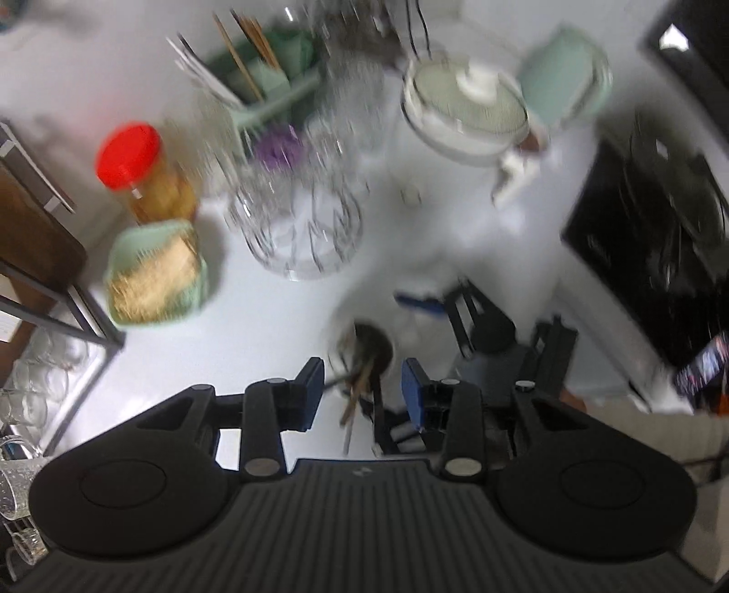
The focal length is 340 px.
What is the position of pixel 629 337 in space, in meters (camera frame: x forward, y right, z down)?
(0.521, 0.525, 0.097)

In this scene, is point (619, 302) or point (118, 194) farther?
point (619, 302)

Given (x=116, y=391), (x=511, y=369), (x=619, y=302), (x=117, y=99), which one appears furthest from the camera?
(x=619, y=302)

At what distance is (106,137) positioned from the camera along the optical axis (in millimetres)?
315

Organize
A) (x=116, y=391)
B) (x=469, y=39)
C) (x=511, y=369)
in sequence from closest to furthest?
(x=511, y=369), (x=116, y=391), (x=469, y=39)

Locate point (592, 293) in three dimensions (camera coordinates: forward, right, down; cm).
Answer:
(53.3, 42.3, 0.9)

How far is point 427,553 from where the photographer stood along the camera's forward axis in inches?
1.51

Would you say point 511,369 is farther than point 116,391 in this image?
No

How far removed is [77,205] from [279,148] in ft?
1.003

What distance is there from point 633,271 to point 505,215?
333 mm

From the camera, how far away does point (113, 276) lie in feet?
1.176

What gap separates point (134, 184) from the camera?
1.049 feet

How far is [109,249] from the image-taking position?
0.424 meters

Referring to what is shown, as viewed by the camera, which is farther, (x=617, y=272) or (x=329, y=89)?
(x=617, y=272)

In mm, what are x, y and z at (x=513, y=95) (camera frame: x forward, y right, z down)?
(392, 211, -272)

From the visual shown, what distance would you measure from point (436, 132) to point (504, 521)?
407mm

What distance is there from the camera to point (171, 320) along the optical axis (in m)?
0.363

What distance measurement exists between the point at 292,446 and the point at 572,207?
0.652 metres

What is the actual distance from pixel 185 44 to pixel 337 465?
1.347 ft

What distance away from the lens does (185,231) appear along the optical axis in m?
0.366

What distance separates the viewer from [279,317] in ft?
1.438

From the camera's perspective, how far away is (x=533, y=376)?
201mm

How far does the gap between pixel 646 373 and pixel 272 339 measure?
0.711 meters
